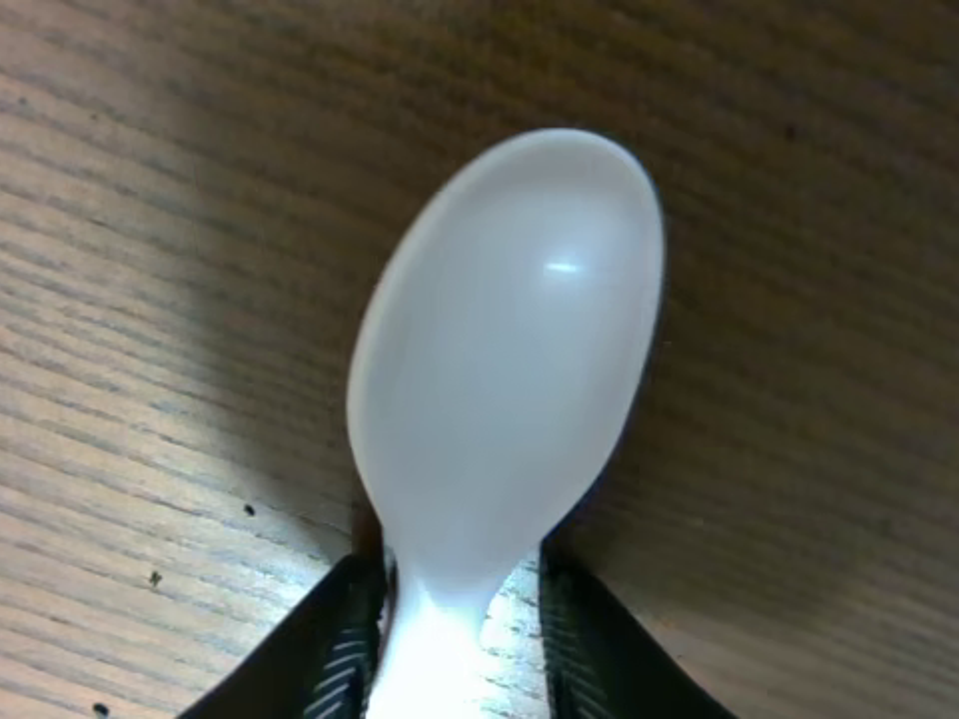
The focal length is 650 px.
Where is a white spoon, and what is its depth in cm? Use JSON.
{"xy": [512, 310], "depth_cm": 7.5}
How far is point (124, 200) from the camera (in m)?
0.077
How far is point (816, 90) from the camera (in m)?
0.068
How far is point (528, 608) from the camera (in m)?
0.098
